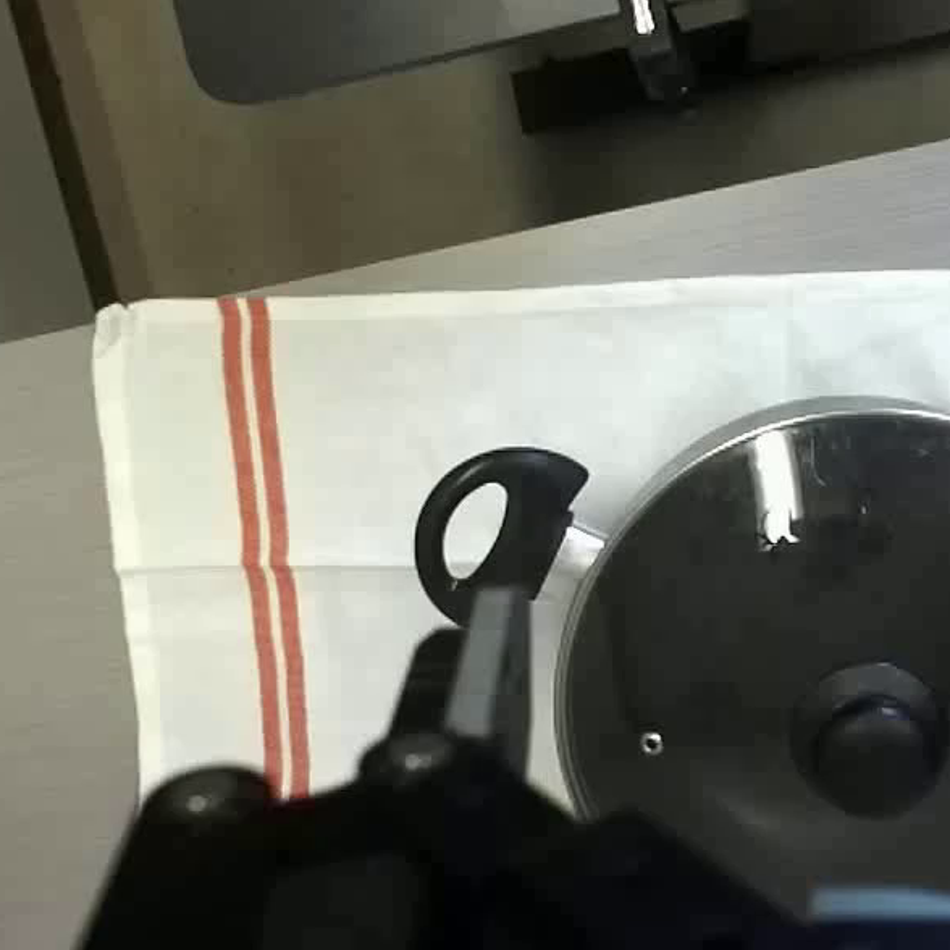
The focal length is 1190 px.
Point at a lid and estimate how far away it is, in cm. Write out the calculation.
Location: (884, 582)
Edges: (862, 399), (869, 885)
Span in the image = sqrt((869 - 862)^2 + (885 - 399)^2) = 486 px
True span: about 20.5 cm
Distance = focal length * true span / span in the image = 1190 * 20.5 / 486 = 50.2 cm
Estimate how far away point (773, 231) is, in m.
0.551
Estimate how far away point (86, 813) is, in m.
0.680
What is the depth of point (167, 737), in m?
0.660
